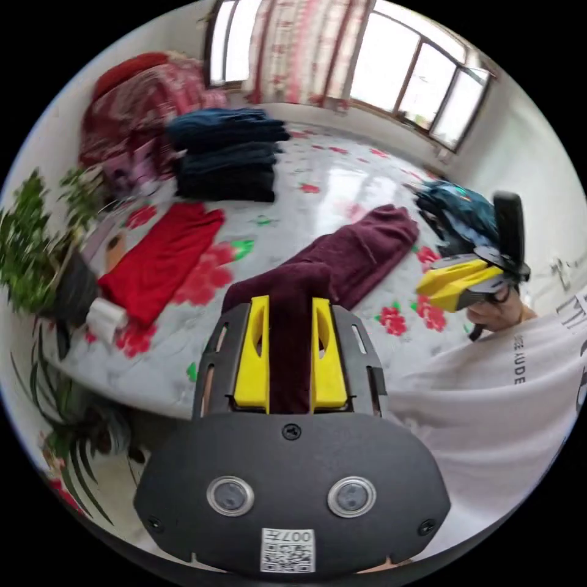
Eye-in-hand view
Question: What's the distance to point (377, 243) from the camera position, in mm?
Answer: 513

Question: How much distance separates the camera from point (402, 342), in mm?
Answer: 409

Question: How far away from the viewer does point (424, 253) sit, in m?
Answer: 0.594

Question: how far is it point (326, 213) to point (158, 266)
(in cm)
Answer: 59.3

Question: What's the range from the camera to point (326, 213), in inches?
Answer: 23.6

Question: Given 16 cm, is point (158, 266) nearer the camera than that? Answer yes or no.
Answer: no

